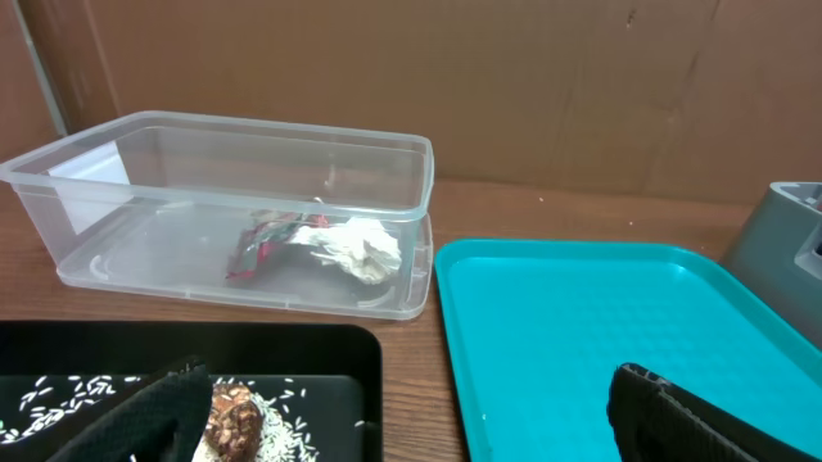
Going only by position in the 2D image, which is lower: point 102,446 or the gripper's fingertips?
In the 2D image, point 102,446 appears lower than the gripper's fingertips.
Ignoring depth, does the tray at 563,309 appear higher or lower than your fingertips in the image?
In the image, the tray at 563,309 appears higher than the fingertips.
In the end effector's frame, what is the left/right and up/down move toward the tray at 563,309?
The gripper should go 13.5 centimetres to the right and 15.5 centimetres down.
